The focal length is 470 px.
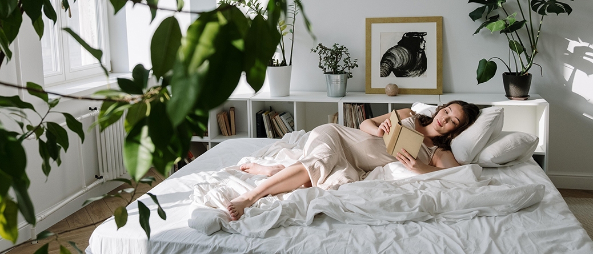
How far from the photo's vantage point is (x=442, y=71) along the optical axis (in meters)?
3.55

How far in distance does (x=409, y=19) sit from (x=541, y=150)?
1.32m

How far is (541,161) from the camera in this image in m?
3.13

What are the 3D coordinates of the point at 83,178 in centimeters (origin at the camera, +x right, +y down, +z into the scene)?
(-144, 35, 316)

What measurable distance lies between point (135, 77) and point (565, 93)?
362cm

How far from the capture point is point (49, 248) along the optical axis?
2.66 meters

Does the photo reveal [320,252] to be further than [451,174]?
No

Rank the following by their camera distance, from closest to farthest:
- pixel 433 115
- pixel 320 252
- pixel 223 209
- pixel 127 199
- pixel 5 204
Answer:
pixel 5 204 → pixel 320 252 → pixel 223 209 → pixel 433 115 → pixel 127 199

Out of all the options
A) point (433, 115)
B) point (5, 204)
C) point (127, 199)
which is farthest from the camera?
point (127, 199)

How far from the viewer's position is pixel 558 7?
303 centimetres

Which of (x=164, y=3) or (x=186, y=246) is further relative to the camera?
(x=164, y=3)

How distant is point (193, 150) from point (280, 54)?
107 cm

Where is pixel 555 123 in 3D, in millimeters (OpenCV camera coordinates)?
(1899, -25, 3432)

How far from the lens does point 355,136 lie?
254cm

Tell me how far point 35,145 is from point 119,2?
106 inches

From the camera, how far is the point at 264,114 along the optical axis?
143 inches

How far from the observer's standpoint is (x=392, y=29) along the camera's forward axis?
141 inches

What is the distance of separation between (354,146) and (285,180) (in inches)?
21.7

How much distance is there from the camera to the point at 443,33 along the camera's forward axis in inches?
139

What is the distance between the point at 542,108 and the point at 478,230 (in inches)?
74.8

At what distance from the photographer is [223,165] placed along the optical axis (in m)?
2.49

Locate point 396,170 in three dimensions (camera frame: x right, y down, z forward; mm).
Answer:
(493, 216, 2299)

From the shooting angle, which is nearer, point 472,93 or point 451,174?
point 451,174
